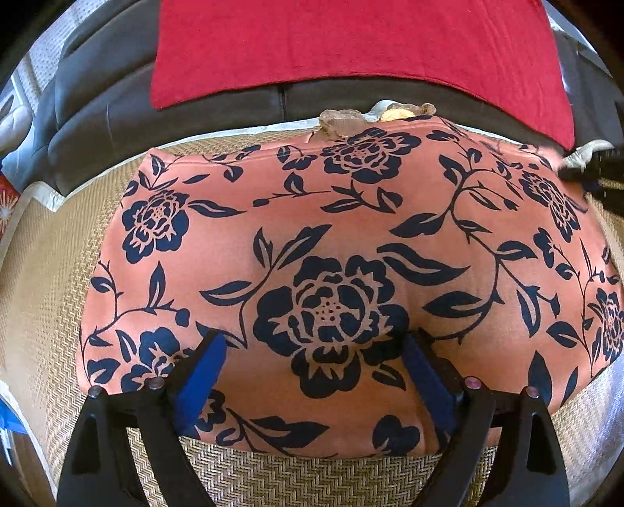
distance from the surface at <339, 151> to the surface at <341, 375>?
A. 15 cm
B. 11 cm
A
What's the depth of the surface at <339, 151> in this frame?
A. 17 cm
B. 9 cm
A
I'd like the distance from the camera to the surface at <332, 284>.
A. 6 cm
B. 23 cm
C. 12 cm
D. 45 cm
C
Tell me the distance from the viewpoint to the surface at <355, 299>.
A. 39 cm
B. 21 cm
C. 73 cm
D. 11 cm
D
Range to the surface at <341, 375>?
A. 6 cm
B. 10 cm
B
Distance of the surface at <217, 158> from camera < 40 cm?
A. No
B. Yes
B
What distance is there between the surface at <332, 284> and the surface at <386, 255>?
A. 6 cm
B. 13 cm
C. 27 cm
D. 3 cm
D
